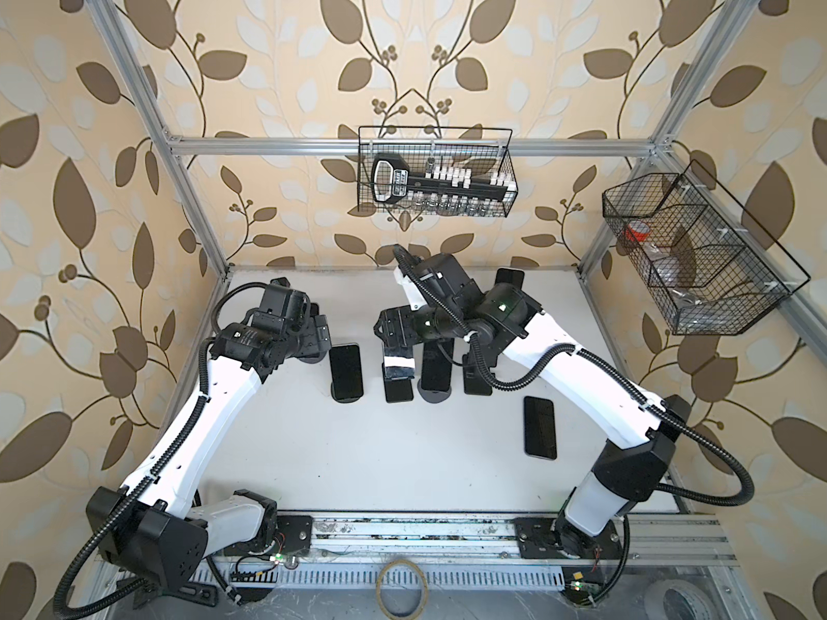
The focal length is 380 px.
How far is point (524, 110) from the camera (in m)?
0.88
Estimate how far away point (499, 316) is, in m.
0.47
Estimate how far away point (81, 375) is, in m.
0.70
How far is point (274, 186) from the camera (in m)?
1.04
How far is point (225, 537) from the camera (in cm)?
55.3
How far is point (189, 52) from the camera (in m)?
0.80
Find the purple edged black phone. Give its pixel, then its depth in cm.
(539, 433), 88.3 cm
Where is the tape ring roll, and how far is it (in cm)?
(423, 581), 70.3 cm
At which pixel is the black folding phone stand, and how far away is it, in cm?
(474, 383), 95.8 cm
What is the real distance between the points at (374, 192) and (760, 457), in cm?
91.5
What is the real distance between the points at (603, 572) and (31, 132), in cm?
126.5
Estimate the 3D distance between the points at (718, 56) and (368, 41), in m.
0.71
